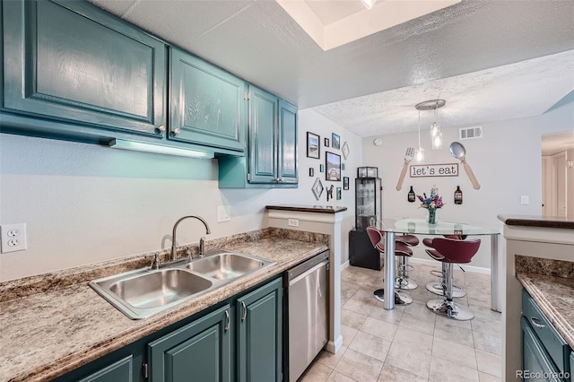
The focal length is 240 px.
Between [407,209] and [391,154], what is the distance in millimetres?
1100

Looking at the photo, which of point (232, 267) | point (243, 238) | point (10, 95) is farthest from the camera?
point (243, 238)

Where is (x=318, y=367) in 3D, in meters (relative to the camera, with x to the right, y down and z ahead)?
(0.26, 1.42, 1.91)

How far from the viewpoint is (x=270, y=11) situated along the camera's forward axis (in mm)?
1141

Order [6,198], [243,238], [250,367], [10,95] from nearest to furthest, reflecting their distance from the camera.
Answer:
[10,95]
[6,198]
[250,367]
[243,238]

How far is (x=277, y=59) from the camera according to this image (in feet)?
5.09

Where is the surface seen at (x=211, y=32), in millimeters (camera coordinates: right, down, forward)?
(-410, -857, 1284)

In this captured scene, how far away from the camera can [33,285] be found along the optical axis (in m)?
1.08

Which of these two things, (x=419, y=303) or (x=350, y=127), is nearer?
(x=419, y=303)

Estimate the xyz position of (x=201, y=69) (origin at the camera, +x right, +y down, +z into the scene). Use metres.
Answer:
(-0.54, -0.77, 1.50)

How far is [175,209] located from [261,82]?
116 centimetres

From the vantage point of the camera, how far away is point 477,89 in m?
2.62

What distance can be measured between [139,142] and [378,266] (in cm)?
383

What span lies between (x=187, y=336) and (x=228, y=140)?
3.86 feet

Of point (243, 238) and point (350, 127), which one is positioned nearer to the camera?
point (243, 238)

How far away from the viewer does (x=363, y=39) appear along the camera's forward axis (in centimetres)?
135

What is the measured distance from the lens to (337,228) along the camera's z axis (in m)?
2.08

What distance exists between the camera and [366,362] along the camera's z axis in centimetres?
195

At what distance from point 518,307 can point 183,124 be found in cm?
224

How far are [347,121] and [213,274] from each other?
10.4ft

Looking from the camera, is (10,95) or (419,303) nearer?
(10,95)

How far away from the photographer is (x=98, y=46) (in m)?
1.07

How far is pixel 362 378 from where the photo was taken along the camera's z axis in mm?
1782
